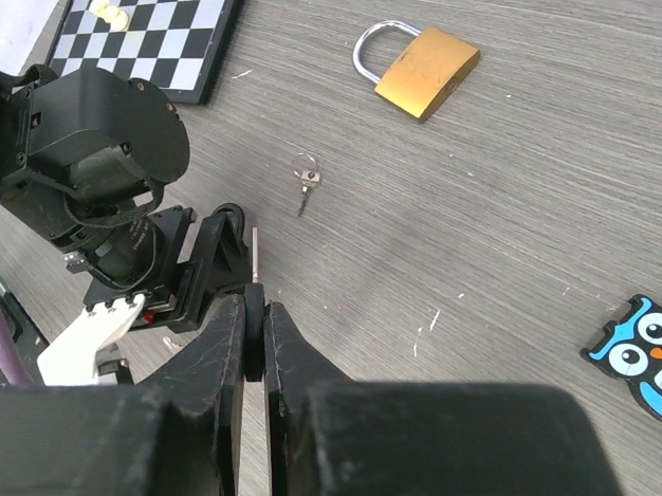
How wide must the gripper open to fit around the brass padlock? 66 mm
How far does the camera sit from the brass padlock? 356 mm
